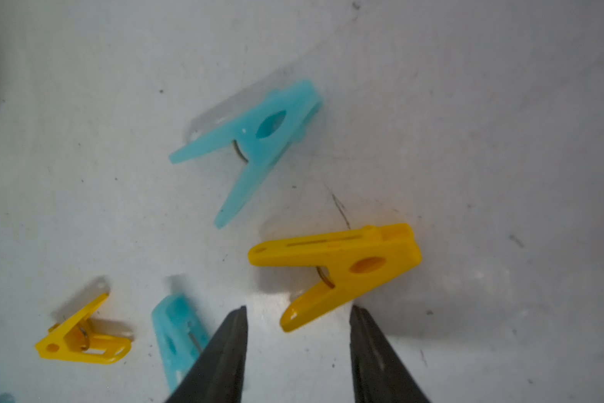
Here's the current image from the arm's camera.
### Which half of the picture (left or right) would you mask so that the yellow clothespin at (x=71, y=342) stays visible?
right

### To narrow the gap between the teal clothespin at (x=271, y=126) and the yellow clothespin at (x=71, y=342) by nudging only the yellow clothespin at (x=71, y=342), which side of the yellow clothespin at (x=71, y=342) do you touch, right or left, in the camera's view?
left

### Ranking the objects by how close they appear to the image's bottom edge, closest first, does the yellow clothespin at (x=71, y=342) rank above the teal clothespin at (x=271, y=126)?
yes

